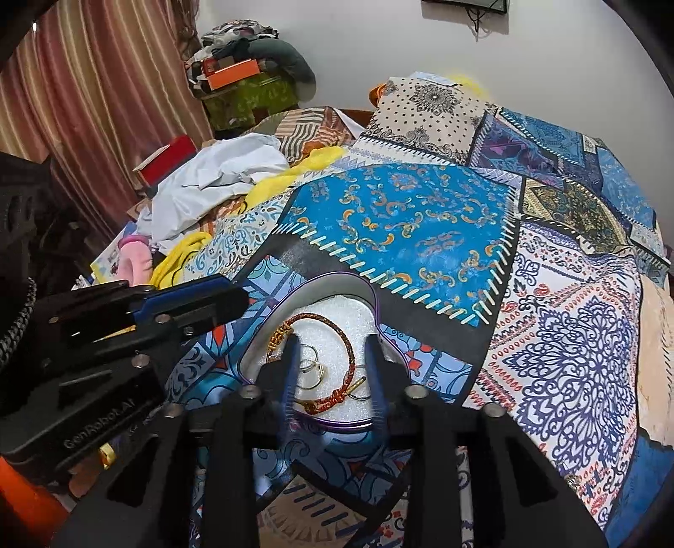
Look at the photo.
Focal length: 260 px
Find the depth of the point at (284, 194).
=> It's 27.4 cm away.
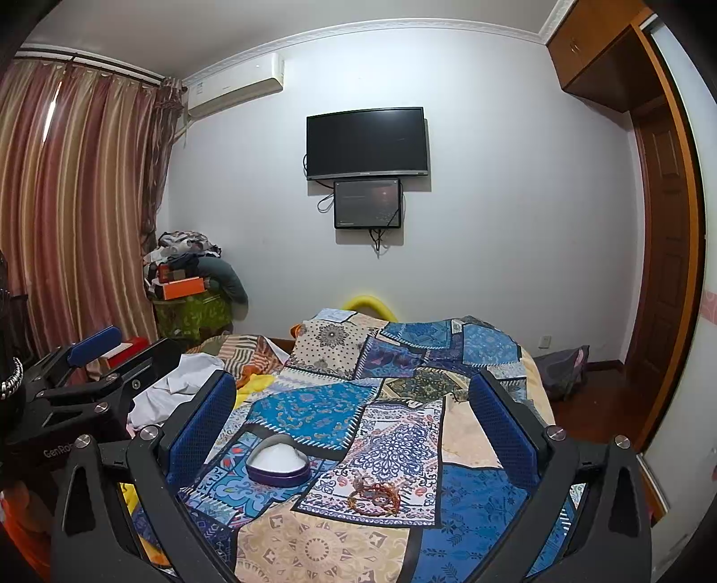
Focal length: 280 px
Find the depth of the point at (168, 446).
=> It's 6.0 cm away.
